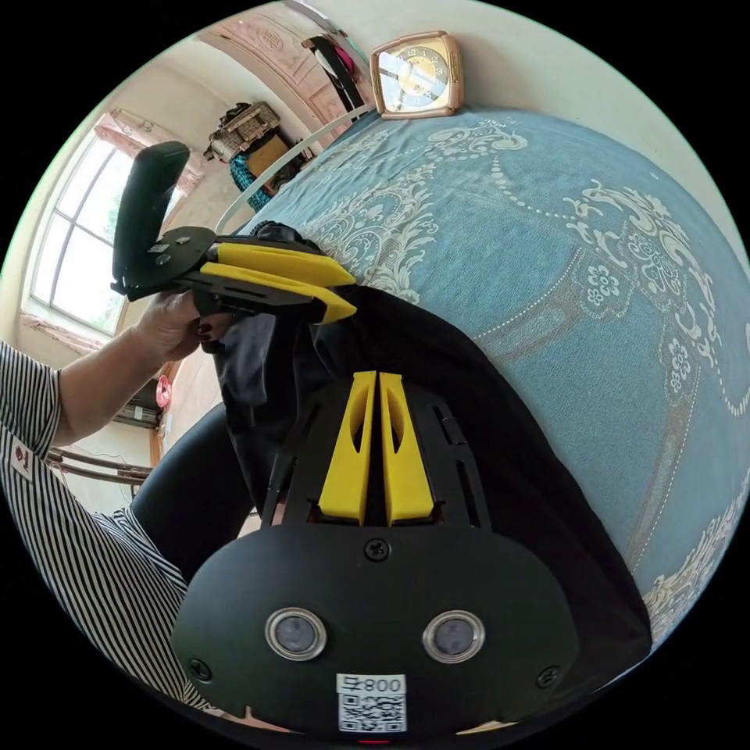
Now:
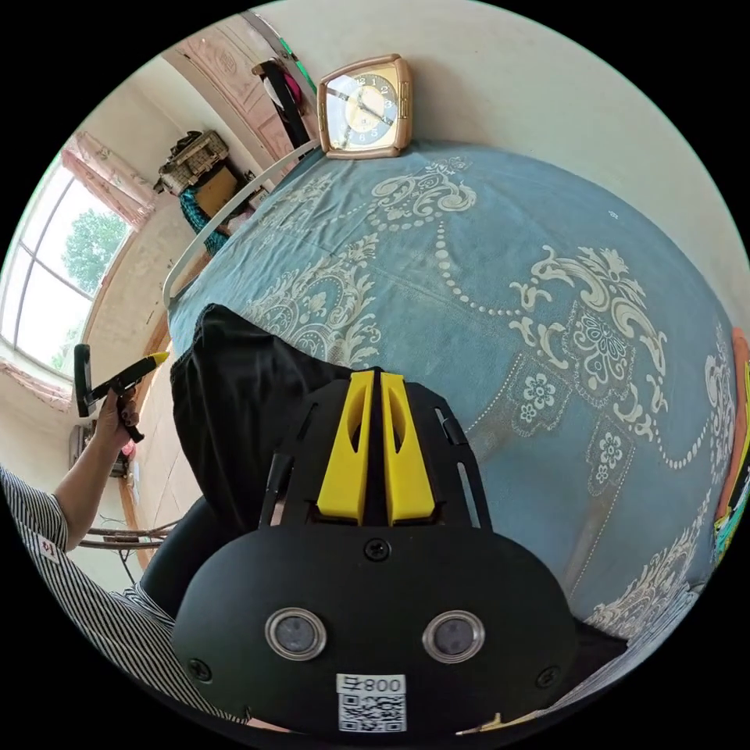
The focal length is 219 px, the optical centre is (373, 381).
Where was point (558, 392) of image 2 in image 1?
[622, 285]
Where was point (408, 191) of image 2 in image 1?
[463, 137]
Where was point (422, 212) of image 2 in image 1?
[477, 150]
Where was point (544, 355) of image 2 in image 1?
[602, 252]
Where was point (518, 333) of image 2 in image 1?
[575, 232]
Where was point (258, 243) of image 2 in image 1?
[315, 183]
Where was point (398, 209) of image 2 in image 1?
[454, 148]
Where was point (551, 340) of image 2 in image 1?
[608, 243]
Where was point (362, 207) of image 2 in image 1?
[419, 148]
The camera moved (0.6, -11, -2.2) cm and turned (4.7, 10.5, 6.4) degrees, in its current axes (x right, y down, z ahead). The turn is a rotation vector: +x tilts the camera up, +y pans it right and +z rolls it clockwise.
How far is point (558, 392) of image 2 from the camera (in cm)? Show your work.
Same point in image 1: (622, 285)
Lens distortion: too large to triangulate
Depth by eye: about 17.4 cm
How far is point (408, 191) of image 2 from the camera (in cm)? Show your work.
Same point in image 1: (463, 137)
Lens distortion: too large to triangulate
Depth by eye: about 32.9 cm
